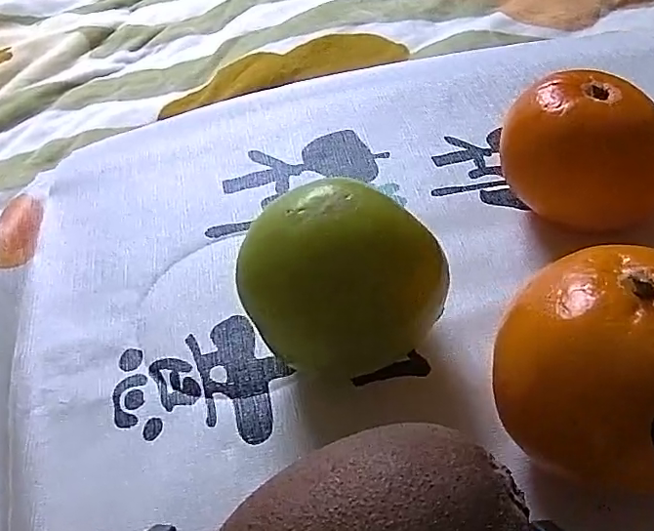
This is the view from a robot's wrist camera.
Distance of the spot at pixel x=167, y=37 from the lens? 34.3 inches
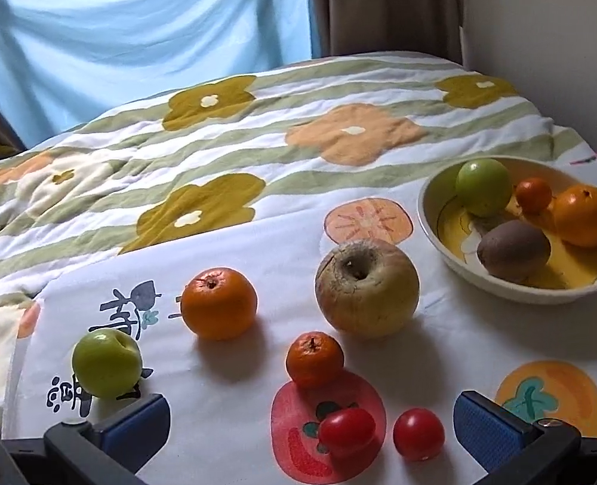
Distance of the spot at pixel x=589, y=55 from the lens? 34.7 inches
